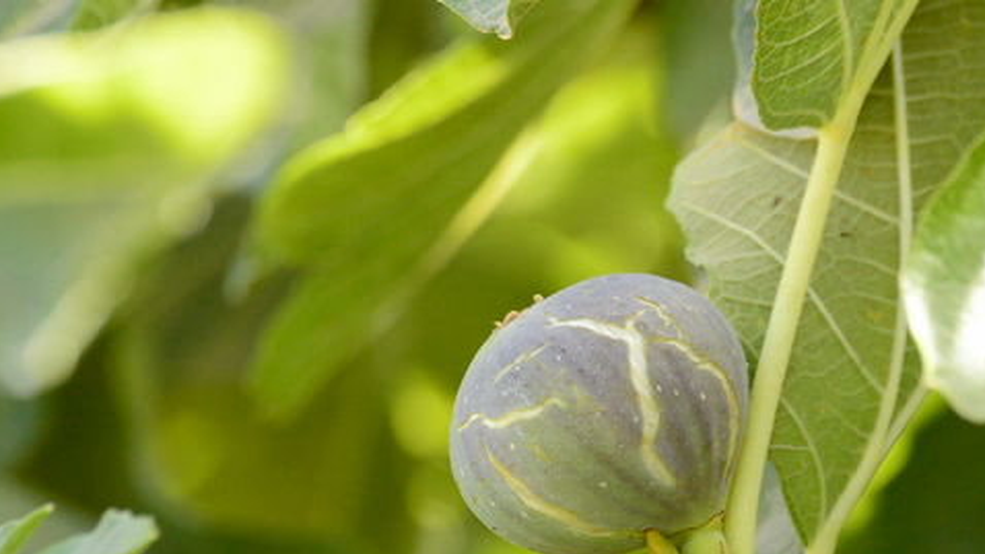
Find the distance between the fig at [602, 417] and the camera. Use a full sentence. Seen from the camera, the fig at [602, 417] lies at a depth of 25.5 cm.
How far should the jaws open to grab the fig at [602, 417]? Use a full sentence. For the fig at [602, 417], the width is 4.4 cm.
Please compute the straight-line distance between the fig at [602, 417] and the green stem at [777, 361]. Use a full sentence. As the crow flies, the fig at [602, 417] to the green stem at [777, 361] is 3.8 cm.
